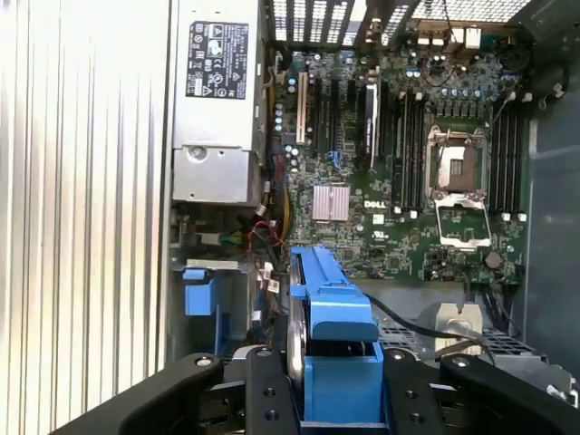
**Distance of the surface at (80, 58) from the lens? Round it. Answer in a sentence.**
From the look of it, the surface at (80, 58) is 46 cm from the camera.

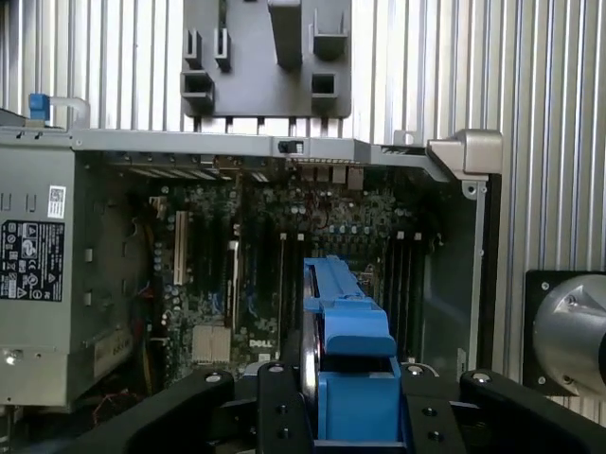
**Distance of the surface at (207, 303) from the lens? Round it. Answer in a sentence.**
From the look of it, the surface at (207, 303) is 44 cm from the camera.

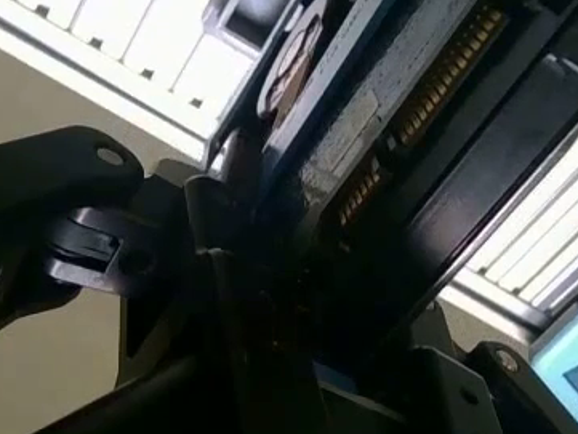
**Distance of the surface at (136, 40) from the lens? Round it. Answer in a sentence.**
From the look of it, the surface at (136, 40) is 44 cm from the camera.

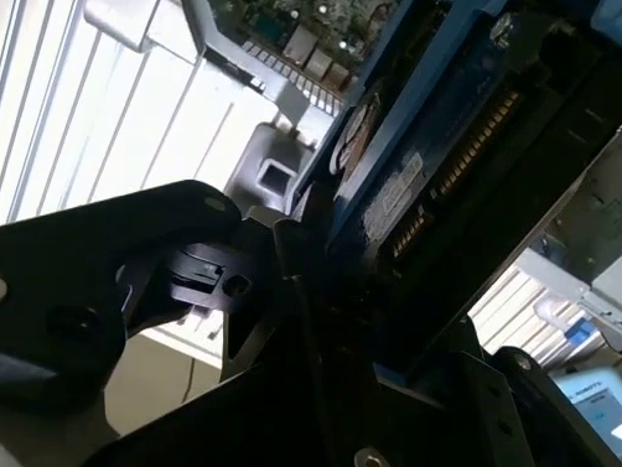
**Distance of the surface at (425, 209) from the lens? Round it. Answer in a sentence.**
From the look of it, the surface at (425, 209) is 10 cm from the camera.

